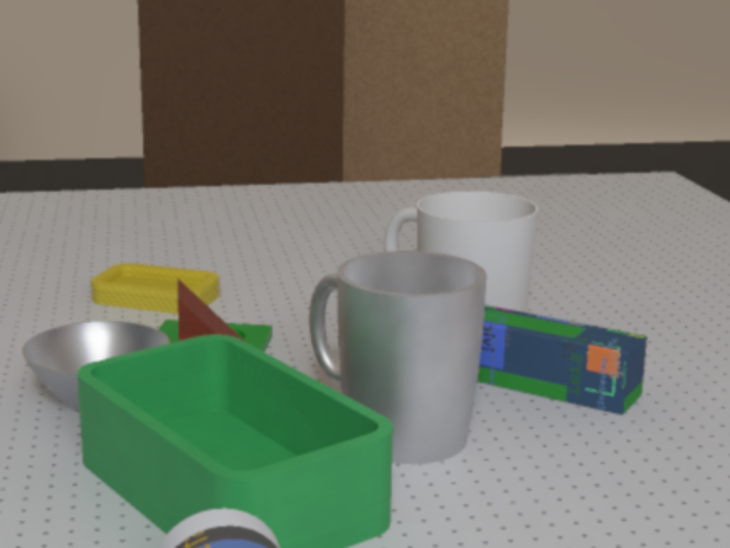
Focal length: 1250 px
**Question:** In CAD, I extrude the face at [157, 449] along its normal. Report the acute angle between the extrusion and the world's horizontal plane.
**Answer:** 0°

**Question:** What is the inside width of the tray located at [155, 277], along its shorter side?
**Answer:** 0.043 m

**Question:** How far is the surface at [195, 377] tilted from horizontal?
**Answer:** 90°

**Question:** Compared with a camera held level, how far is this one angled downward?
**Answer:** 18°

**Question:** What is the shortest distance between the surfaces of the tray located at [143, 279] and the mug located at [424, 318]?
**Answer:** 0.189 m

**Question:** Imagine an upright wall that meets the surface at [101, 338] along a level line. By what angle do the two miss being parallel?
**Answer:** 31°

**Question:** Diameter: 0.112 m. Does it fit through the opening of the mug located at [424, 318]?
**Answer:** no

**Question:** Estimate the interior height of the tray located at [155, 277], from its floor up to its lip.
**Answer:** 0.008 m

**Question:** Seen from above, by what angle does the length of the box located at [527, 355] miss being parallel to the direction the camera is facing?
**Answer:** 61°

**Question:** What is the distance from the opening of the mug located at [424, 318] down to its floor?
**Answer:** 0.097 m

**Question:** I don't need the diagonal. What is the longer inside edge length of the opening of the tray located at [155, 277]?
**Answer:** 0.076 m

